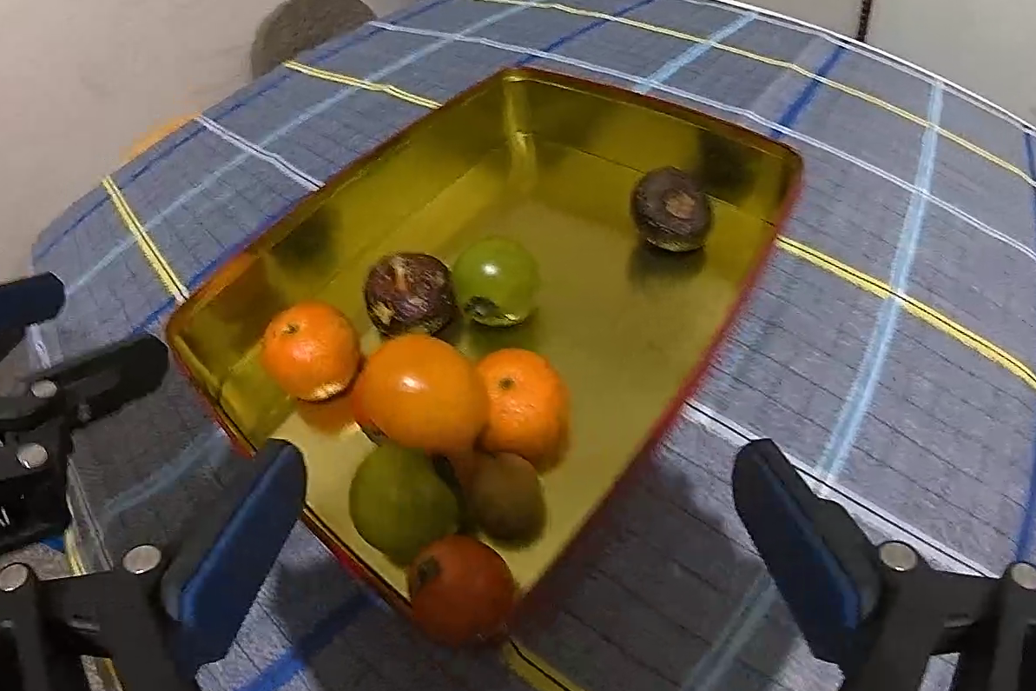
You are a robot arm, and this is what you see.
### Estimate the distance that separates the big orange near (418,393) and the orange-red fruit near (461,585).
approx. 5.6 centimetres

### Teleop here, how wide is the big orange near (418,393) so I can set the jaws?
approx. 4.0 centimetres

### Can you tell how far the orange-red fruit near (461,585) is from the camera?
approx. 12.8 centimetres

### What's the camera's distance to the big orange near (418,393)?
approx. 14.9 centimetres

